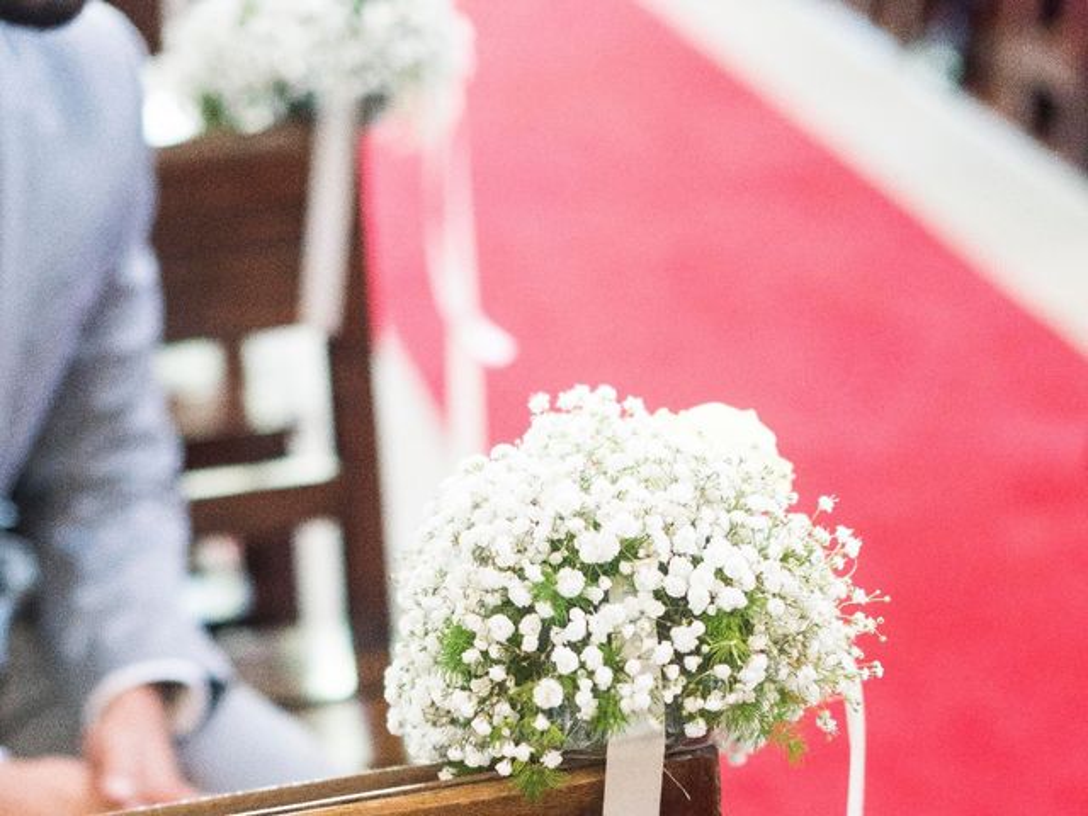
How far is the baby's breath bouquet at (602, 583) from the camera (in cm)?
166.8
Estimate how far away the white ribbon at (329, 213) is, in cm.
294.1
